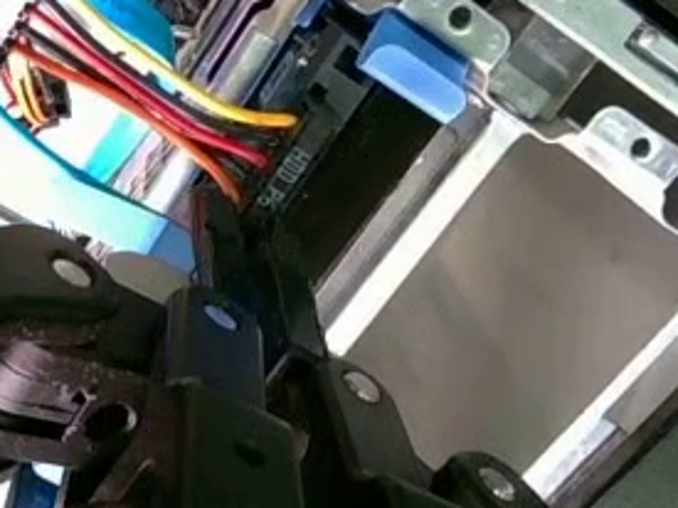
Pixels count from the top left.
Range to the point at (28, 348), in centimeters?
10.2 centimeters
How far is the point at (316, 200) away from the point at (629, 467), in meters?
0.067 meters
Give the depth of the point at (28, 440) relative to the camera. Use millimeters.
107 millimeters
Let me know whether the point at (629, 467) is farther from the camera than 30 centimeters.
no
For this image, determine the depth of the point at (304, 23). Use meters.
0.160 meters
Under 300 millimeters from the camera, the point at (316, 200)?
yes
